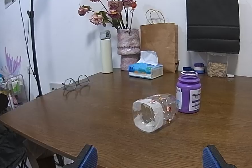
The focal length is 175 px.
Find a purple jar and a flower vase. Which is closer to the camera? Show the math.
Purple jar: pixel (189, 92), depth ≈ 42.2 cm
Flower vase: pixel (128, 49), depth ≈ 94.1 cm
Comparison: 42.2 < 94.1
Closer to the camera: purple jar
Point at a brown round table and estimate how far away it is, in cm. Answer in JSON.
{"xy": [238, 134], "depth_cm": 33.9}
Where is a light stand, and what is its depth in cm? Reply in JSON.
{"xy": [31, 18], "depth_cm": 84.7}
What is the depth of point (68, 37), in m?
1.218
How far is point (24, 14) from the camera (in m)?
1.327
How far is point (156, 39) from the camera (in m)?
0.927
